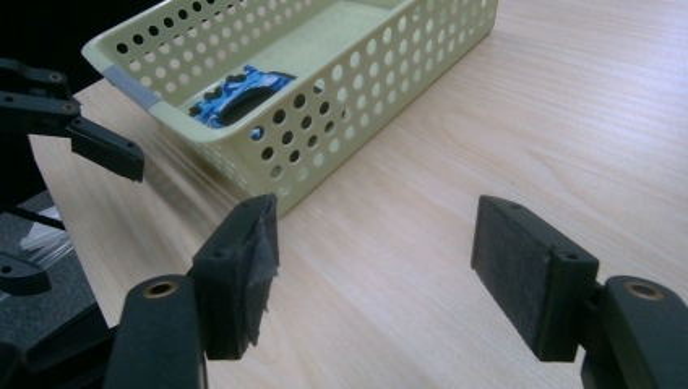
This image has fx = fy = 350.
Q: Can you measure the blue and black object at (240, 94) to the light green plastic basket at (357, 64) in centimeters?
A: 11.9 centimeters
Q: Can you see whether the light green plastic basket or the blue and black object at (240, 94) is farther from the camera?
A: The blue and black object
